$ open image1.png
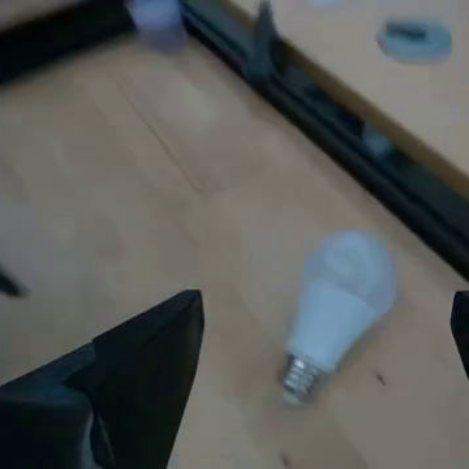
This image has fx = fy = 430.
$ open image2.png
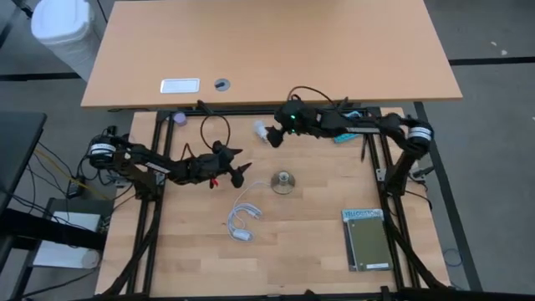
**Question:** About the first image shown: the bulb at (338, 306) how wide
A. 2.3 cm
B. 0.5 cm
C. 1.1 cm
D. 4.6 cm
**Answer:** D. 4.6 cm

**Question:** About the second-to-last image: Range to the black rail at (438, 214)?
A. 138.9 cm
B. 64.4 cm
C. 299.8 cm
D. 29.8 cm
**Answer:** D. 29.8 cm

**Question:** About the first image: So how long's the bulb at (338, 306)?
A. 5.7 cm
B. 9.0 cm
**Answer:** B. 9.0 cm

